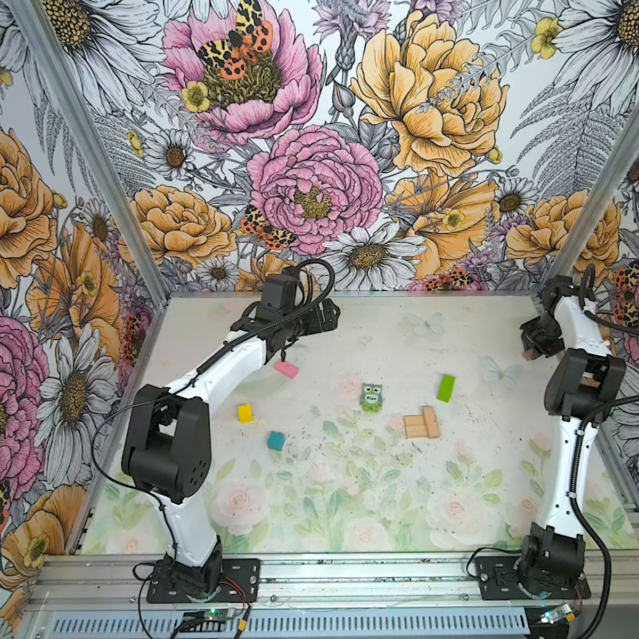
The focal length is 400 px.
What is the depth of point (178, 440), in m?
0.487
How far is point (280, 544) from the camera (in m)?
0.798
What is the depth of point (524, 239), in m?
1.132
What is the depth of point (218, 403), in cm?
55.9
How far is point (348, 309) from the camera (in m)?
1.219
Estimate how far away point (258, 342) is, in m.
0.641
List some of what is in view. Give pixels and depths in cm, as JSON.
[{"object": "green owl number toy", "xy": [371, 398], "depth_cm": 98.6}, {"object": "yellow small cube", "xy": [245, 411], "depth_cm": 97.0}, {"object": "aluminium front rail", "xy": [296, 598], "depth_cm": 74.3}, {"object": "teal small cube", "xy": [276, 441], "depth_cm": 93.4}, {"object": "green wood block", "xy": [446, 382], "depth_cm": 101.5}]
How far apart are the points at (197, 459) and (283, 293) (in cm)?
32.3
